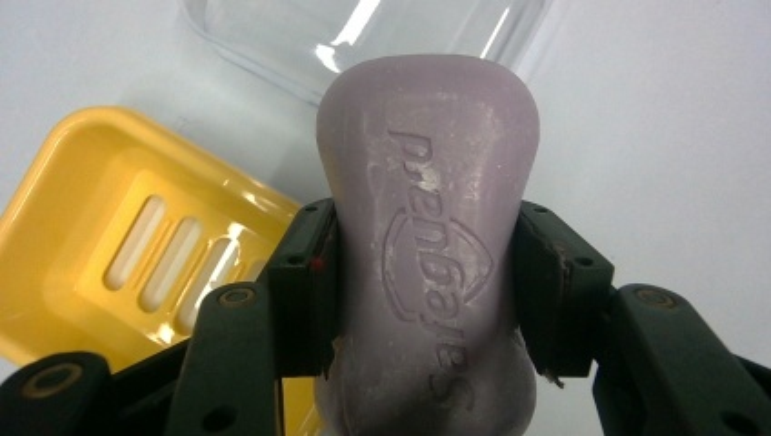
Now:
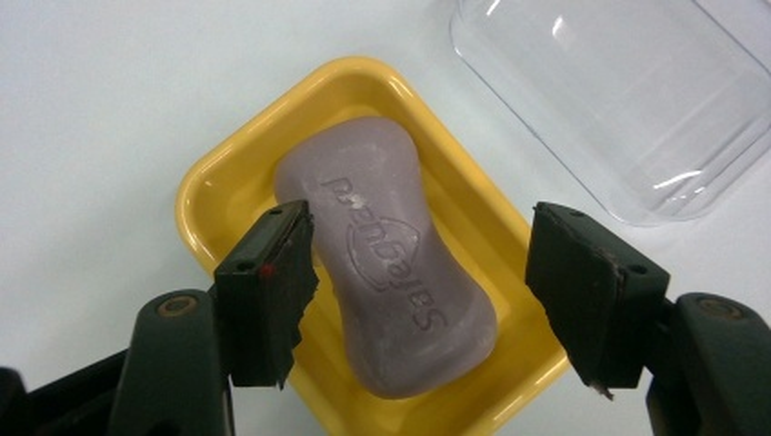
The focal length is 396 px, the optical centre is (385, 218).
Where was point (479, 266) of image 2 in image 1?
hidden
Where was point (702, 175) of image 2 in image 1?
hidden
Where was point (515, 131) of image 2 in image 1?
[301, 110]
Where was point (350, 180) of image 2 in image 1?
moved
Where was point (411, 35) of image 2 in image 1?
[172, 55]
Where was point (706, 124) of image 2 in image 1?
[480, 30]
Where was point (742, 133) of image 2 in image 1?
[518, 26]
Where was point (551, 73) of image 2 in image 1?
[316, 38]
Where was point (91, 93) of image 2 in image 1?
out of view
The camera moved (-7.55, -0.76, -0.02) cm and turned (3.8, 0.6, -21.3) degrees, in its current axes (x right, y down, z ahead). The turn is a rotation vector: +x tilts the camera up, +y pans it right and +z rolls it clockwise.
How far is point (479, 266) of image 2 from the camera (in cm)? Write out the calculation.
Same point in image 1: hidden, so can't triangulate
Estimated depth: about 15.1 cm
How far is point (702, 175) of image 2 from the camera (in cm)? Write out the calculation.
Same point in image 1: hidden, so can't triangulate
Estimated depth: about 16.4 cm
